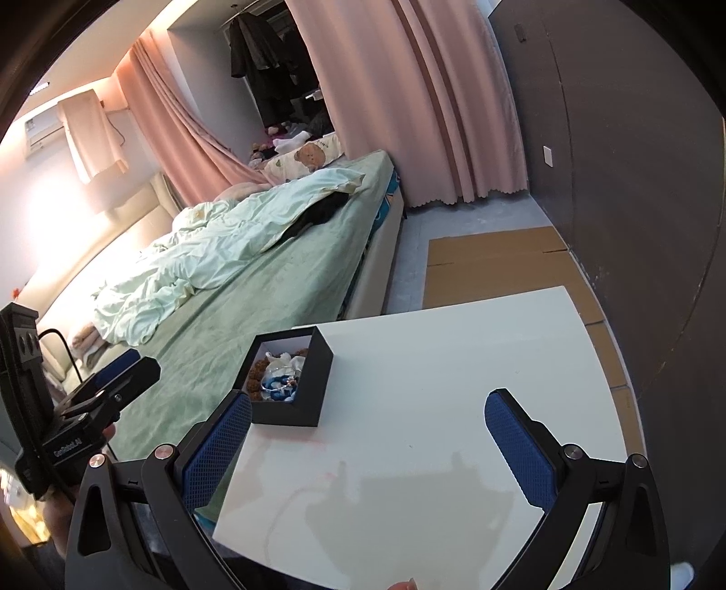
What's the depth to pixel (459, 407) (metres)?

0.266

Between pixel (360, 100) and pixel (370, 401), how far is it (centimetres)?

159.5

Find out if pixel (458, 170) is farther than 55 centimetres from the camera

yes

